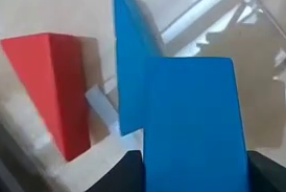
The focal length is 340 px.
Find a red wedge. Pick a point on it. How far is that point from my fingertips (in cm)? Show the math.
Where the fingertips would meet: pixel (188, 174), depth ≈ 11.0 cm
Red wedge: pixel (57, 91), depth ≈ 15.7 cm
Ahead = object depth − fingertip depth = 15.7 − 11.0 = 4.7 cm
Right of the fingertips ≈ -5.6 cm
Down from the fingertips ≈ -3.0 cm
Straight-line distance = √(ahead² + right² + down²) = √(4.7² + (-5.6)² + (-3.0)²) = 7.9 cm
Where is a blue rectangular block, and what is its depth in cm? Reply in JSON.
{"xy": [193, 147], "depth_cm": 9.3}
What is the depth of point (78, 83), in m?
0.18
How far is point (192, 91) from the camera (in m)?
0.10
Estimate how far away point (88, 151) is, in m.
0.19
